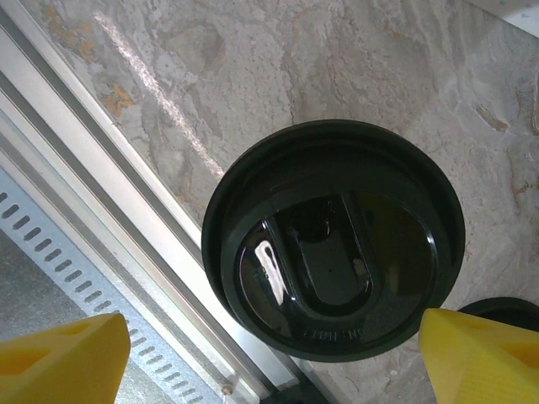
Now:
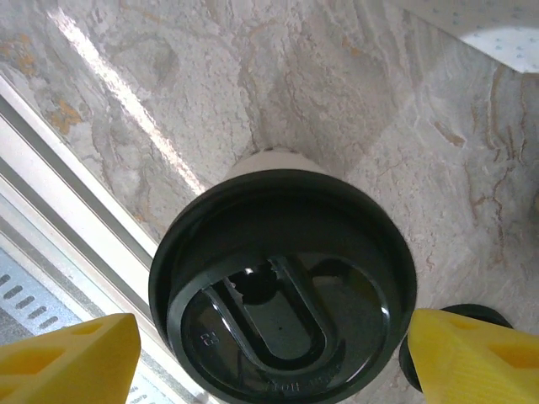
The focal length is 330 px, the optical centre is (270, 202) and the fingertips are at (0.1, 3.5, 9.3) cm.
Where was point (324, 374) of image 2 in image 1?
[364, 325]
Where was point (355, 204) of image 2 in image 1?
[409, 156]
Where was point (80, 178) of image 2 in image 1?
[128, 158]
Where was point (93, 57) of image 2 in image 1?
[146, 43]
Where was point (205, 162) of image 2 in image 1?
[246, 144]
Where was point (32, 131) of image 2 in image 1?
[87, 114]
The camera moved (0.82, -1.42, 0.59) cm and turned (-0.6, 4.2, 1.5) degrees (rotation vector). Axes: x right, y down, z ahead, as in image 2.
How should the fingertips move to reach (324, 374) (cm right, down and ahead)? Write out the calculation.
Same point in image 1: (364, 325)
Lens distortion: small
With the camera's turn undone = (364, 325) rotated by (0.6, -4.2, -1.5) degrees = (341, 317)
Parallax in y = 317 - 374 = -57 px
Pixels from centre = 317 - 202 = 115 px
Depth = (focal length * move down - pixels from centre * move ahead) / parallax = (330 * (-1.42) - 115 * 0.59) / (-57) = (-468.6 - 67.85) / (-57) = -536.45 / (-57) = 9.4 cm
Right of the camera = (x - centre x) * depth / focal length = (324 - 270) * 9.4 / 330 = 1.5 cm
Down from the camera = (y - centre y) * depth / focal length = (374 - 202) * 9.4 / 330 = 4.9 cm
From the fingertips = (right, down, depth) - fingertips = (1.5, 4.9, 9.4) - (0.1, 3.5, 9.3) = (1.4, 1.4, 0.1) cm
Would closing now pinch that exact spot? maybe
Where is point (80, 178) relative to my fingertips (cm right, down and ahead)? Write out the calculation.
Same point in image 1: (128, 158)
Lens distortion: small
With the camera's turn undone = (128, 158) rotated by (0.6, -4.2, -1.5) degrees = (97, 157)
Parallax in y = 157 - 178 = -21 px
Pixels from centre = 157 - 202 = -45 px
Depth = (focal length * move down - pixels from centre * move ahead) / parallax = (330 * (-1.42) - (-45) * 0.59) / (-21) = (-468.6 - (-26.55)) / (-21) = -442.05 / (-21) = 21.1 cm
Right of the camera = (x - centre x) * depth / focal length = (80 - 270) * 21.1 / 330 = -12.1 cm
Down from the camera = (y - centre y) * depth / focal length = (178 - 202) * 21.1 / 330 = -1.5 cm
From the fingertips = (right, down, depth) - fingertips = (-12.1, -1.5, 21.1) - (0.1, 3.5, 9.3) = (-12.2, -5.0, 11.8) cm
Would closing now pinch that exact spot? no
